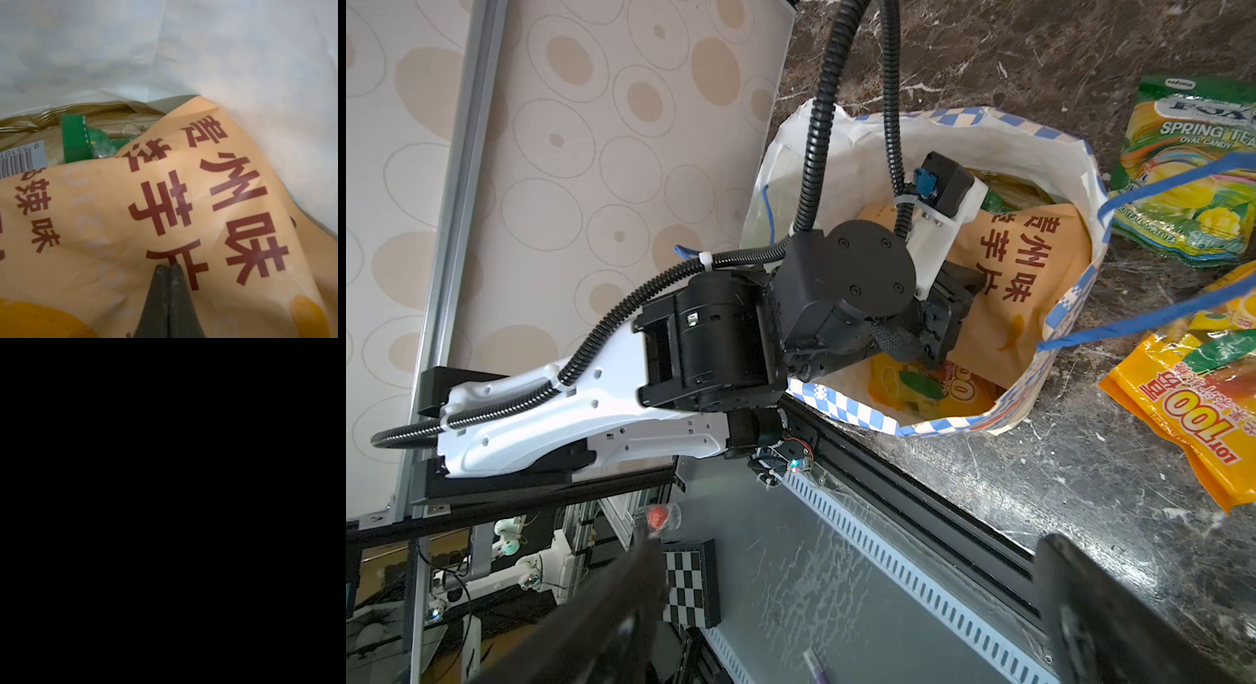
how much further forward from the gripper tips to the yellow-orange gummy bag near (1252, 385)
Measure in centimeters.
18.2 cm
Say whether the arm needs to shift left or right to align with the orange-tan chips bag near (1027, 261).
right
How far must the jaws travel forward to reach the level of the orange-tan chips bag near (1027, 261)? Measure in centimeters.
27.2 cm
distance left right from fingers to the yellow-orange gummy bag near (1252, 385)? Measure in centimeters.
31.0 cm right
